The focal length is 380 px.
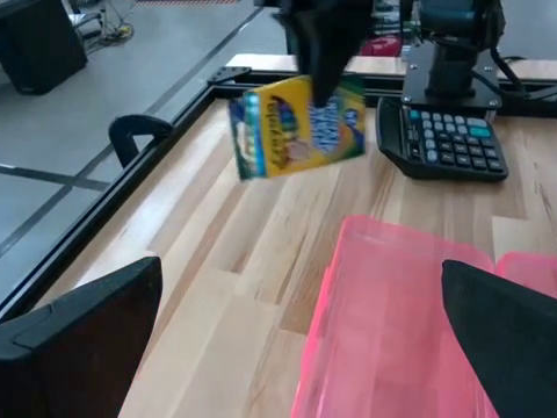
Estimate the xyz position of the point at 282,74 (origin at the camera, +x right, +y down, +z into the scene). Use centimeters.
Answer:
(0.7, -22.5, 63.2)

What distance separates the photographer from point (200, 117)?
0.579 meters

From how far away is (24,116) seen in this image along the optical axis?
2648mm

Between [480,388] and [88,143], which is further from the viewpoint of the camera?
[88,143]

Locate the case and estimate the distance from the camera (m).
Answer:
(395, 314), 0.304 m

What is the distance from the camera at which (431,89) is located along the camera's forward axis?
0.518 m

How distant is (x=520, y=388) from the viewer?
7.8cm

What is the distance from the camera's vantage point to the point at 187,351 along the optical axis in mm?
300

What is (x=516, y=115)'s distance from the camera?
491 mm

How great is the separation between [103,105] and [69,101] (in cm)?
33.8

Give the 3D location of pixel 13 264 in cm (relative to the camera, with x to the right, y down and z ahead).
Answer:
(-114.6, 23.8, 159.6)

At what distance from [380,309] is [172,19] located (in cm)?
433.7

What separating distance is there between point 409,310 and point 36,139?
2717 mm

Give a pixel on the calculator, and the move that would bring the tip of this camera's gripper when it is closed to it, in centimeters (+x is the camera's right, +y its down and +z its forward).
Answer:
(451, 137), offset (19.3, -10.3, 32.9)

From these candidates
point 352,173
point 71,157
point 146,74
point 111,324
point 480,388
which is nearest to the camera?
point 111,324

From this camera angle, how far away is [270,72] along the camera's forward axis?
2.104 ft

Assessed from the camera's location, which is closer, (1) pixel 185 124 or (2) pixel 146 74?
(1) pixel 185 124

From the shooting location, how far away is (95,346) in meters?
0.072

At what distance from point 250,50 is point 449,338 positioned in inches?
123.96

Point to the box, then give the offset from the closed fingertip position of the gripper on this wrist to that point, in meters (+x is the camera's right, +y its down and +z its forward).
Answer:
(297,124), offset (0.004, -0.079, 0.156)
